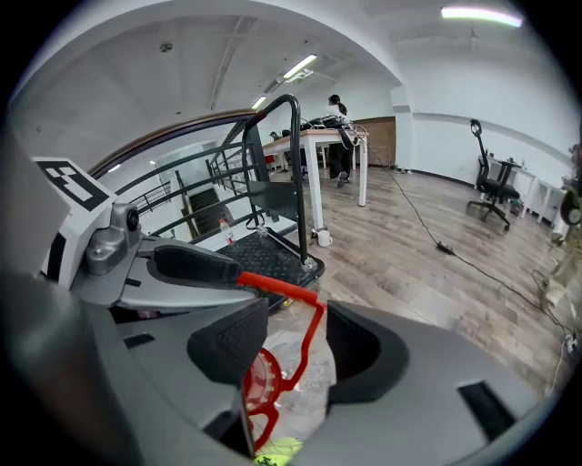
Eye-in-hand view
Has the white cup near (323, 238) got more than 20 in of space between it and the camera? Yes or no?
Yes.

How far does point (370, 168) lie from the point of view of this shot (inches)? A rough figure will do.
Estimated at 135 in.

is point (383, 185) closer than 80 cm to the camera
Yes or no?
No.

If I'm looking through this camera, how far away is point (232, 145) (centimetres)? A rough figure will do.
Estimated at 79 cm.

